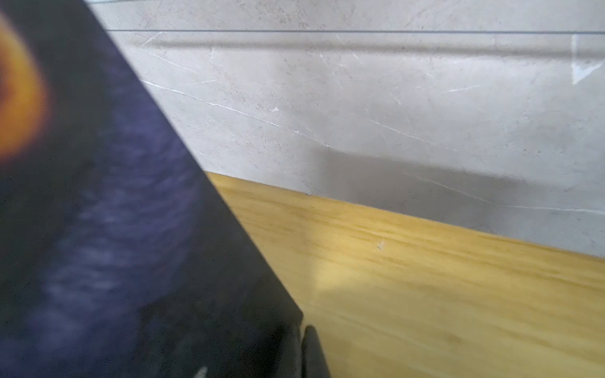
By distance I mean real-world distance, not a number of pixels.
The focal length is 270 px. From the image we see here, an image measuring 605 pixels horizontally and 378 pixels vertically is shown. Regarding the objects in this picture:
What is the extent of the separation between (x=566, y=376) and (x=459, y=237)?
0.05 meters

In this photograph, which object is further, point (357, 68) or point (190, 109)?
point (190, 109)

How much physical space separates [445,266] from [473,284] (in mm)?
11

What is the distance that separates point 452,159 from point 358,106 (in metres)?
0.11

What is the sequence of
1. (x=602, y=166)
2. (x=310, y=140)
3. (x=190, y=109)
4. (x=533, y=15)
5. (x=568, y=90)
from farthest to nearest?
(x=190, y=109) > (x=310, y=140) > (x=602, y=166) > (x=568, y=90) > (x=533, y=15)

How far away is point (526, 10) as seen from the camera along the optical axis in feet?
0.57

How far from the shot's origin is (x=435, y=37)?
0.663 ft

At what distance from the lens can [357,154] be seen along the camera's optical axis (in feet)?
1.04

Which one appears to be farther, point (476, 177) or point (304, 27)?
point (476, 177)

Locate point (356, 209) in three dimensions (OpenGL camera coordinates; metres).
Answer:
(0.026, -0.010, -0.130)

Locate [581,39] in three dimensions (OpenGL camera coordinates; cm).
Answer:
(18.0, 9.0, -17.3)

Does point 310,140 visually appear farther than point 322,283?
Yes

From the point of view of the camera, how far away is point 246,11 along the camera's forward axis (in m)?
0.25

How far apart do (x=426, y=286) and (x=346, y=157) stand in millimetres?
232

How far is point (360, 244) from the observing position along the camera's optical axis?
0.12 metres

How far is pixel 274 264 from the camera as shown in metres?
0.12

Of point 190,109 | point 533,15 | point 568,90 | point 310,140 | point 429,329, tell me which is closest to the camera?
point 429,329

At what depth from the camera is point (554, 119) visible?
0.21m

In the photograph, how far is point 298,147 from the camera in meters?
0.35

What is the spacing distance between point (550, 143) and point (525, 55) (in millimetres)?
81

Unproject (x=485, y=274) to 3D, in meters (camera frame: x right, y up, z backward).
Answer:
(0.071, -0.031, -0.105)

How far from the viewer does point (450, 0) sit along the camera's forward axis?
183 millimetres

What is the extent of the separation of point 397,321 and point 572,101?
0.22 m
